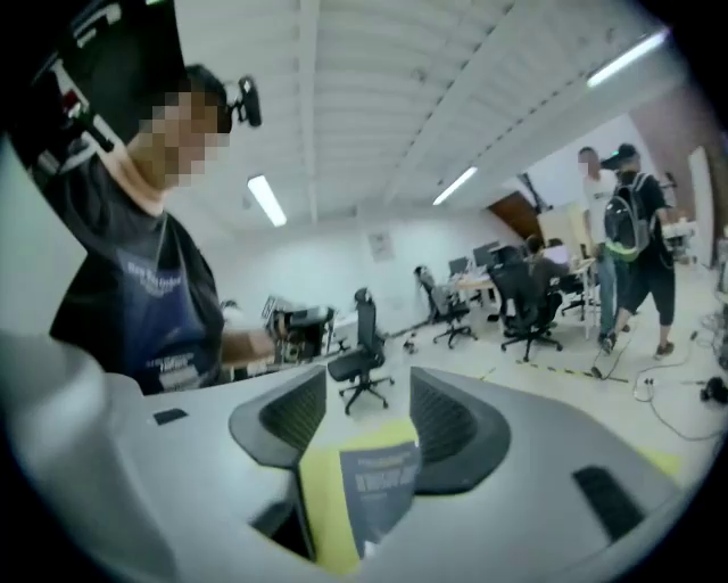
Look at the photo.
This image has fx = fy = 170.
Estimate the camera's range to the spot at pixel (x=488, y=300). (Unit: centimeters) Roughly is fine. 314 centimeters
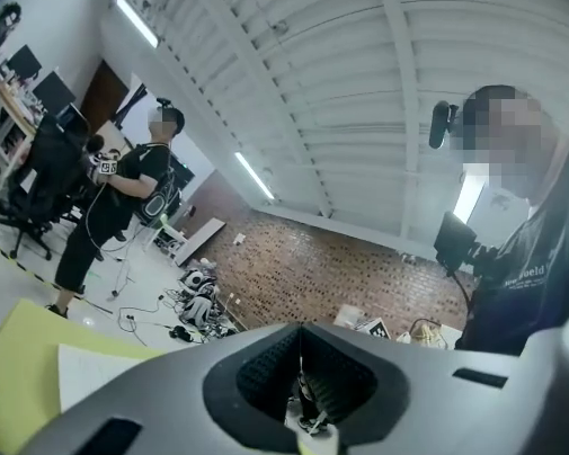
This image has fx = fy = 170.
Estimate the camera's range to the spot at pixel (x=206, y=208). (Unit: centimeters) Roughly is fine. 648 centimeters
